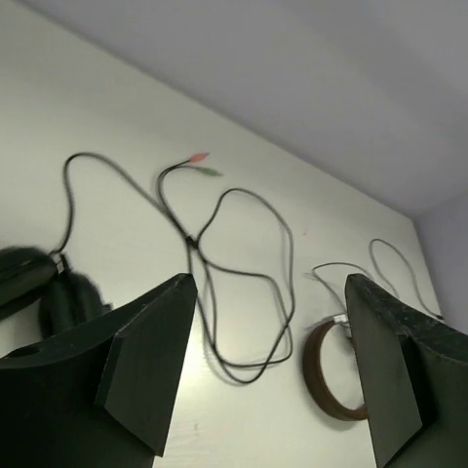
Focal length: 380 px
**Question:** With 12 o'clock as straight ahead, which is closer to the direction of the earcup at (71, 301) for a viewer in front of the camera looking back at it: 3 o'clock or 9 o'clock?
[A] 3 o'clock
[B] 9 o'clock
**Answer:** [A]

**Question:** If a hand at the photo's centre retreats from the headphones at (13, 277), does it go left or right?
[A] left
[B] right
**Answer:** [B]

